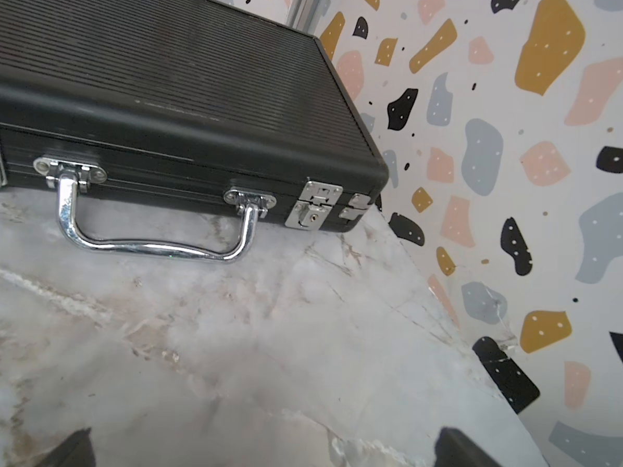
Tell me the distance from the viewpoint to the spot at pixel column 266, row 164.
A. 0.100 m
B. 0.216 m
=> B. 0.216 m
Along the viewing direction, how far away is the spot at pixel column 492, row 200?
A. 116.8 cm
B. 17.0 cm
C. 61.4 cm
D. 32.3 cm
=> D. 32.3 cm
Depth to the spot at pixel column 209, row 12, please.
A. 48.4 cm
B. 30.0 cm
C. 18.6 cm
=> B. 30.0 cm
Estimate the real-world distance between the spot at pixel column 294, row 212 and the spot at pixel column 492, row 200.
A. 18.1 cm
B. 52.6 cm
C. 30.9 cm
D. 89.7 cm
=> A. 18.1 cm
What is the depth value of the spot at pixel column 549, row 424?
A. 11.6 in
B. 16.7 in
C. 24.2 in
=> A. 11.6 in
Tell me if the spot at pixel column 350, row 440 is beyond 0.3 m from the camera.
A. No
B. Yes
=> A. No
